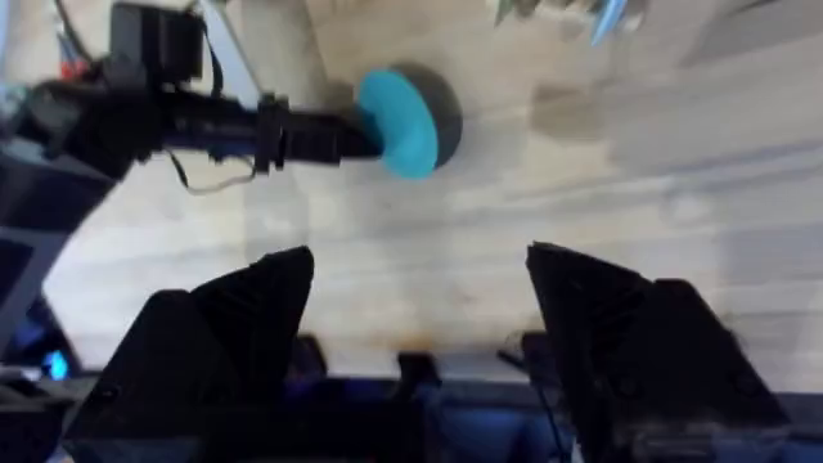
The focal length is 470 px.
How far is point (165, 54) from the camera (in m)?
0.393
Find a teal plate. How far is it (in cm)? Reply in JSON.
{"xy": [399, 124], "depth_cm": 46.4}
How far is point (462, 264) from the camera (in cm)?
52.4
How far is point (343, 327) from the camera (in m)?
0.631
